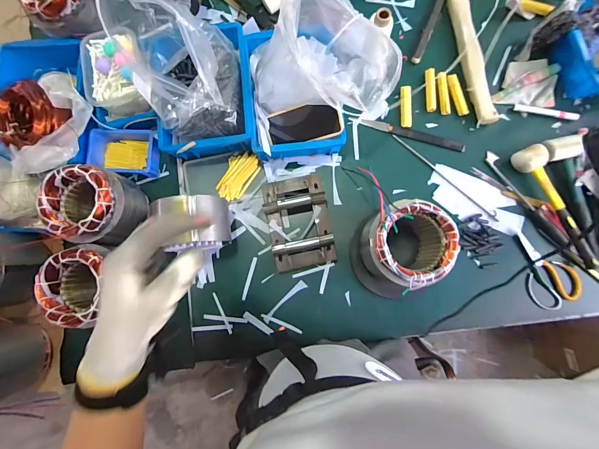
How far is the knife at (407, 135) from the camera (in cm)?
73.8
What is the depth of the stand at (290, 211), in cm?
70.1
